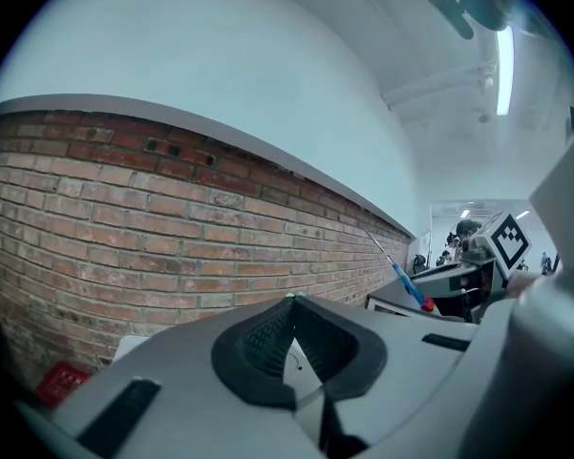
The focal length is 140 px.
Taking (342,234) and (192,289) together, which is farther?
(342,234)

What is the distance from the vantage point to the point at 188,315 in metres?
0.389

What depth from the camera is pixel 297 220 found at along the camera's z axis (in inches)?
25.16

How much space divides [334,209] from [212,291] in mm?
709

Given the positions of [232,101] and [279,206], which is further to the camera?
[279,206]

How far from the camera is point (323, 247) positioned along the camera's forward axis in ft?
2.445

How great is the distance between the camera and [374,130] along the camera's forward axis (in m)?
0.863

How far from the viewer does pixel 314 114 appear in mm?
492

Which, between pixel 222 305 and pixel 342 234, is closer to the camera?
pixel 222 305

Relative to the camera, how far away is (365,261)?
41.43 inches

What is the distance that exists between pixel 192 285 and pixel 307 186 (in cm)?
61.2

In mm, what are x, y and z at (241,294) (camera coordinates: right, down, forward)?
(-170, 241, 498)

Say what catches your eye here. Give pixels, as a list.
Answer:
- screwdriver (402, 279)

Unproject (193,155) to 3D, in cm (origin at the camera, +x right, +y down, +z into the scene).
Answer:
(-30.1, -23.9, 38.8)

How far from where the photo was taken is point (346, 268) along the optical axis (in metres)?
0.889

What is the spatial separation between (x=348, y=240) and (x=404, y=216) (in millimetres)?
1004

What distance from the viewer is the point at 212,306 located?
43.7 centimetres

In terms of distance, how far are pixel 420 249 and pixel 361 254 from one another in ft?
7.231
